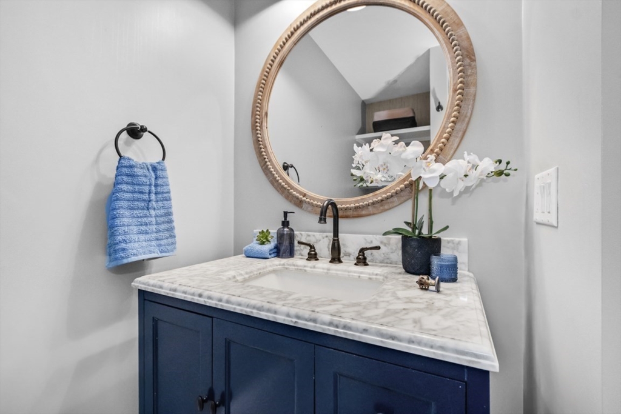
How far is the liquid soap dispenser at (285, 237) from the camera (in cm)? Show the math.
Edges: (285, 210), (285, 258)
Real size ≈ 20.3 cm
Apparent size = 258 - 210 = 48 px
Focal length ≈ 260 px
Distance from the camera = focal length · real size / apparent size = 260 · 20.3 / 48 = 110.0 cm
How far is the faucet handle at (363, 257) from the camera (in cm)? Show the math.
Edges: (375, 245), (360, 266)
Real size ≈ 9.5 cm
Apparent size = √((375 - 360)² + (266 - 245)²) = 26 px
Distance from the camera = focal length · real size / apparent size = 260 · 9.5 / 26 = 95.0 cm
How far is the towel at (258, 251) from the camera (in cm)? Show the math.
Edges: (243, 248), (277, 251)
Real size ≈ 15.0 cm
Apparent size = √((277 - 243)² + (251 - 248)²) = 34 px
Distance from the camera = focal length · real size / apparent size = 260 · 15.0 / 34 = 114.7 cm
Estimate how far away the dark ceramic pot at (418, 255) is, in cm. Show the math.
Edges: (421, 236), (421, 275)
Real size ≈ 12.5 cm
Apparent size = 275 - 236 = 39 px
Distance from the camera = focal length · real size / apparent size = 260 · 12.5 / 39 = 83.3 cm
